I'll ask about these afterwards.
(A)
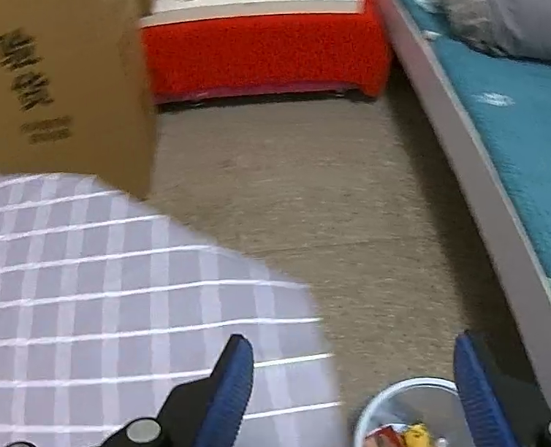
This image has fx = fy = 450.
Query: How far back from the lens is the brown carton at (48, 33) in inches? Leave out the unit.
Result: 33.1
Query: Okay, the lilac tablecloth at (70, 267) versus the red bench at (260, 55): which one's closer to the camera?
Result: lilac tablecloth
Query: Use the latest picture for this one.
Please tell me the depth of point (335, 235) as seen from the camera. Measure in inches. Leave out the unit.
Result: 47.8
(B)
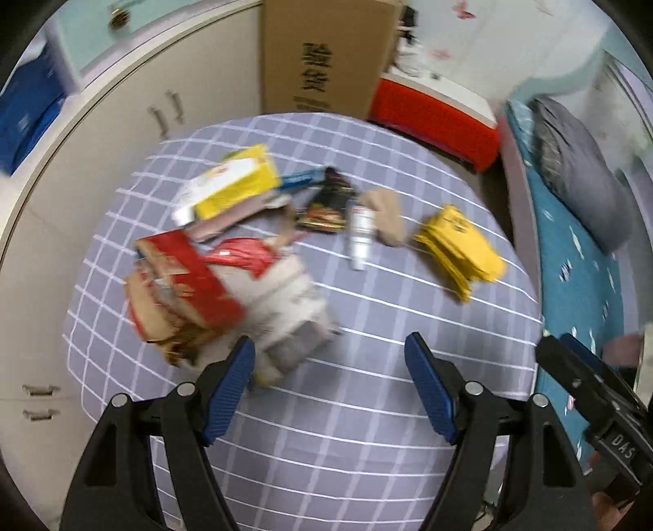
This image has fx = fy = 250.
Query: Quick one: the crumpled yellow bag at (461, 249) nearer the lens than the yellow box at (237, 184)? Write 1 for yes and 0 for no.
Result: 0
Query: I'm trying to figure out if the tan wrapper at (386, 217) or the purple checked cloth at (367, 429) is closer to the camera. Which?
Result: purple checked cloth
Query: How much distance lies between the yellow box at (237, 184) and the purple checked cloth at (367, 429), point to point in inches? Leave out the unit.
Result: 9.4
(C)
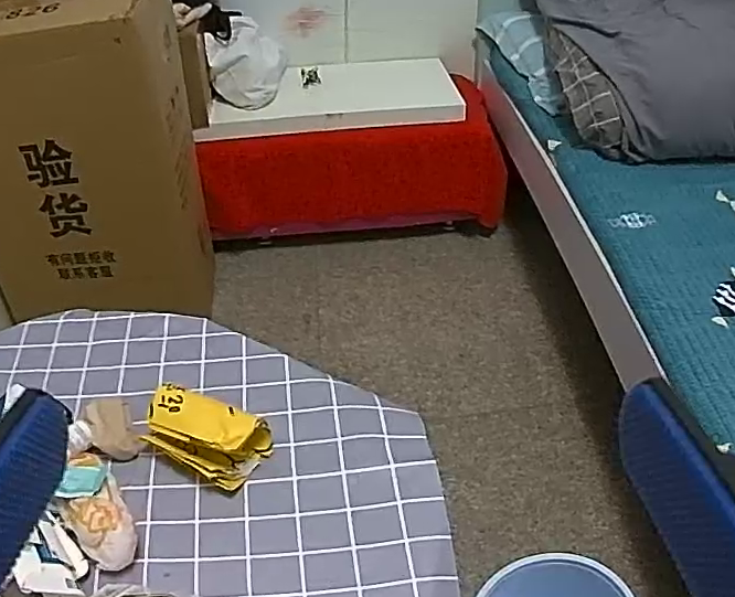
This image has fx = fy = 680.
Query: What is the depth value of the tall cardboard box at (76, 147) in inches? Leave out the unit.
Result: 45.0
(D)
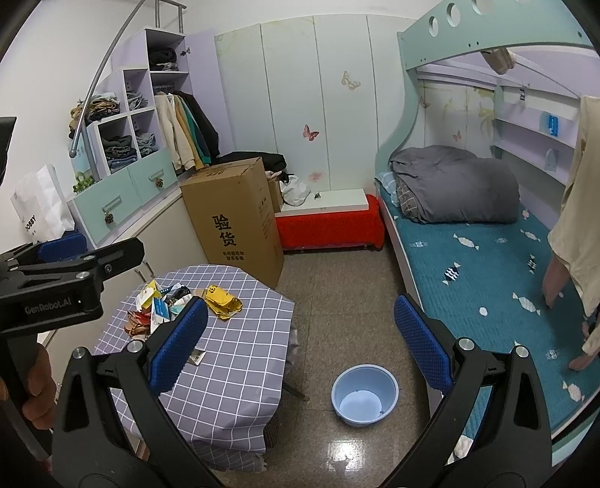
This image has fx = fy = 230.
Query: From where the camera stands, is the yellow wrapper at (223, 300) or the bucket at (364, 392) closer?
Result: yellow wrapper
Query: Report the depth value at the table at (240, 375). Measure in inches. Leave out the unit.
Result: 14.9
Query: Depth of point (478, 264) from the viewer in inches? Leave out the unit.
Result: 33.8
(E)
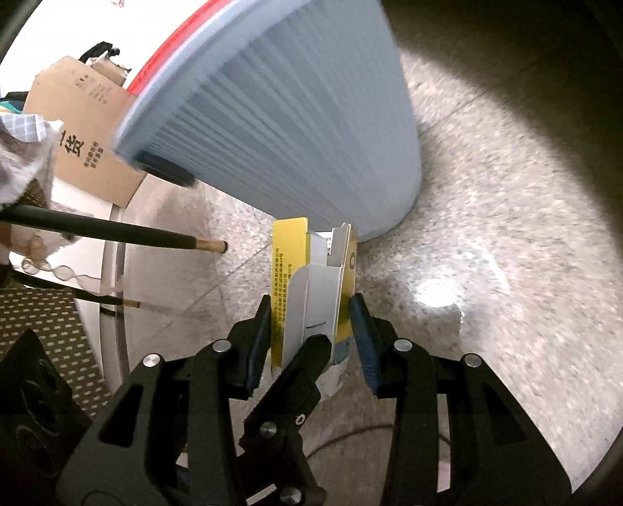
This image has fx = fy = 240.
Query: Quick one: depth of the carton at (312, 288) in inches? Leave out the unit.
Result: 4.3
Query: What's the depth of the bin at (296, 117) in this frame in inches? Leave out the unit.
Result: 4.1
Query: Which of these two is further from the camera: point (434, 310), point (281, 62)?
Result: point (434, 310)
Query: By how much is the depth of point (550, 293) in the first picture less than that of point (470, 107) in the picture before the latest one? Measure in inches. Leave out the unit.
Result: 26.5
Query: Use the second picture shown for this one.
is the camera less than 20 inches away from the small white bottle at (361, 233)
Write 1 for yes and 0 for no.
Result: 1
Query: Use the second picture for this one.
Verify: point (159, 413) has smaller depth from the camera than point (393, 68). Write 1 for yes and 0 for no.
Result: 1
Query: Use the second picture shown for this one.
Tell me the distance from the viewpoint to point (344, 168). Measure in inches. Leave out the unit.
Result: 10.9
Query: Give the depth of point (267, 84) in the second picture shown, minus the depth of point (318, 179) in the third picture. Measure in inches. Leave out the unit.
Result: -34.1
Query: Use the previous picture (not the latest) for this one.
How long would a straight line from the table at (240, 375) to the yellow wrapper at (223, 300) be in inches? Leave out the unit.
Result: 7.3
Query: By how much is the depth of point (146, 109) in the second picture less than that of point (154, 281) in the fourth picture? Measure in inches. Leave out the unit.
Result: 7.2
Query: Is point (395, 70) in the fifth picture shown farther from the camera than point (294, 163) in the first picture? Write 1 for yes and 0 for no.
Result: 0
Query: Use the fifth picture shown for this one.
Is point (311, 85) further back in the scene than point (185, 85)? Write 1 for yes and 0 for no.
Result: 1
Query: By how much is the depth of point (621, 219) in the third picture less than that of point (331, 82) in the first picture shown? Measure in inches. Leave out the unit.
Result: 9.1
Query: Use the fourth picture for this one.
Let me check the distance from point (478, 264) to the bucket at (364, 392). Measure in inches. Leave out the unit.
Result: 31.8
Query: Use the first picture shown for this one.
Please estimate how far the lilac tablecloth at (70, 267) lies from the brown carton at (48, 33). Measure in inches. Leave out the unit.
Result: 29.9
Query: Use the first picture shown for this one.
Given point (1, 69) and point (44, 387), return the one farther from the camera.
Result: point (1, 69)
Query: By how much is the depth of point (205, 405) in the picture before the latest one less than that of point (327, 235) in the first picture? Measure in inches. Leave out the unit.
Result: 35.3
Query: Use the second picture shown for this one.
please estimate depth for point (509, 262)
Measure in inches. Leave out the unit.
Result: 10.7
